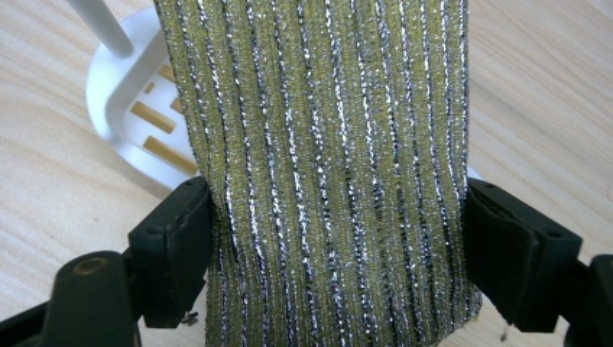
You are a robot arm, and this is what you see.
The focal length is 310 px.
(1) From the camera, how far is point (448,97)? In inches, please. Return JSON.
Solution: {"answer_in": 3.1}
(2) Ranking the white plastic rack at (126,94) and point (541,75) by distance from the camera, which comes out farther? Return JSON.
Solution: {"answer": "point (541,75)"}
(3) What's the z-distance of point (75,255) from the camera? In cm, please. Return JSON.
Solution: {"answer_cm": 12.3}
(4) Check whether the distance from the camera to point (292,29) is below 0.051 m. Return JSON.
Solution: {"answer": false}
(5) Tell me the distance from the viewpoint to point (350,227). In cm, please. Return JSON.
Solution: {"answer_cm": 7.9}
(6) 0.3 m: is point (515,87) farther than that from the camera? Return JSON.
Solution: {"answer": false}
